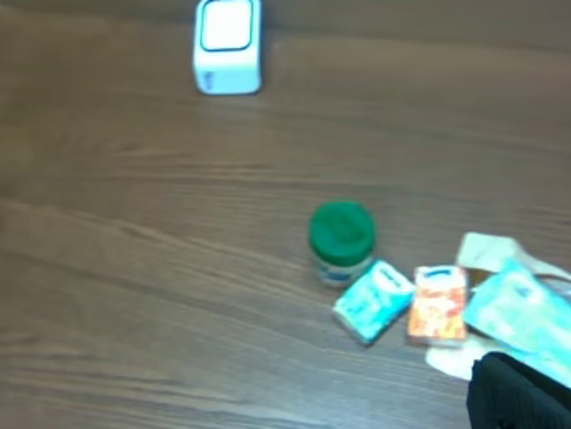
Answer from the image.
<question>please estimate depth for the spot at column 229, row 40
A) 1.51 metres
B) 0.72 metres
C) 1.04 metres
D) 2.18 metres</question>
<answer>B</answer>
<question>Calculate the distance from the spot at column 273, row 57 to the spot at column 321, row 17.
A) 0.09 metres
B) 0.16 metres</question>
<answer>A</answer>
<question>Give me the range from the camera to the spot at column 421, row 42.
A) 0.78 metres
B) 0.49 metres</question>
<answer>A</answer>
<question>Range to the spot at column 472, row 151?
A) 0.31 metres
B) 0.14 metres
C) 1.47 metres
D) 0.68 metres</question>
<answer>D</answer>
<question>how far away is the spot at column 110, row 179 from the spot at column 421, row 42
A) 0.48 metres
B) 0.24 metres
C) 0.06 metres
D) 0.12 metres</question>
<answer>A</answer>
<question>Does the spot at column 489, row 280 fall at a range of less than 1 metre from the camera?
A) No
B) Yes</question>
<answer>B</answer>
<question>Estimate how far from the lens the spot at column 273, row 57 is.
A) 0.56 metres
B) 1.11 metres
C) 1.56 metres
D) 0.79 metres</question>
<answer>D</answer>
